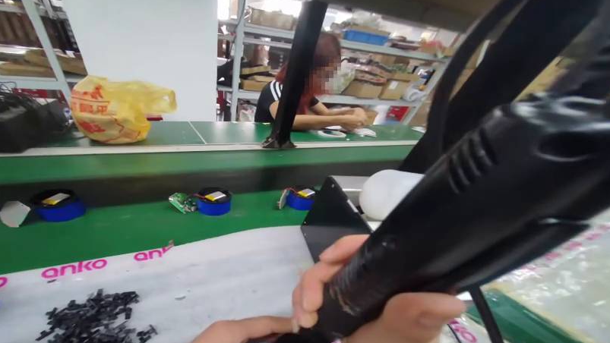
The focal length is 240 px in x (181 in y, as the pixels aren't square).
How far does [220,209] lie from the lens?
15.43 inches

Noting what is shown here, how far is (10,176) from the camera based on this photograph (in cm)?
38.0

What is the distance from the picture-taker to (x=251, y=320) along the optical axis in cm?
16.3

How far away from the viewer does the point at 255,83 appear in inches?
74.77

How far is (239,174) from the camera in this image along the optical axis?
2.276ft

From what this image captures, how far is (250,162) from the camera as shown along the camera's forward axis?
0.725 metres

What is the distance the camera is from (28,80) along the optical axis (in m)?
1.150

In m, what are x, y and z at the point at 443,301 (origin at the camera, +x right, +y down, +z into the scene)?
(0.046, 0.058, 0.082)

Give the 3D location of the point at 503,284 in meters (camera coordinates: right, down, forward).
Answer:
(0.294, 0.227, 0.388)

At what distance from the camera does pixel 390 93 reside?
2.778m

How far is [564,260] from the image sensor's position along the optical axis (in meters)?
0.480

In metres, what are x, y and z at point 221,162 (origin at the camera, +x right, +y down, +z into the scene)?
(-0.243, -0.038, 0.683)
